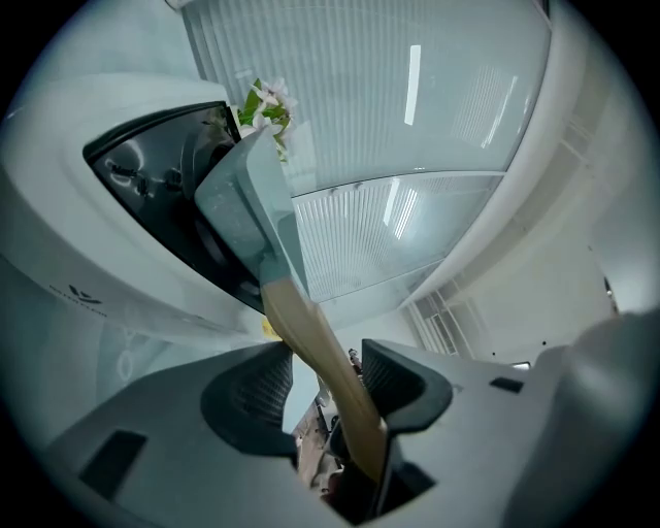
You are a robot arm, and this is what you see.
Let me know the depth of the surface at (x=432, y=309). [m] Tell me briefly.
Approximately 3.19 m.
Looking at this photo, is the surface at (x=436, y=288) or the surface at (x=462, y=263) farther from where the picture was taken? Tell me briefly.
I think the surface at (x=436, y=288).
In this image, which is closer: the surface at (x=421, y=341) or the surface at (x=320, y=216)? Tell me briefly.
Closer: the surface at (x=320, y=216)
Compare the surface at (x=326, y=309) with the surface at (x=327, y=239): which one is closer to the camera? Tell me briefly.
I'd say the surface at (x=327, y=239).
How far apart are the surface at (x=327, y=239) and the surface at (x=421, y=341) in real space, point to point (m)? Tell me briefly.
~3.67 m
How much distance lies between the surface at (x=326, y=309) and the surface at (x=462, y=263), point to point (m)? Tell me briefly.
They're about 2.32 m apart.
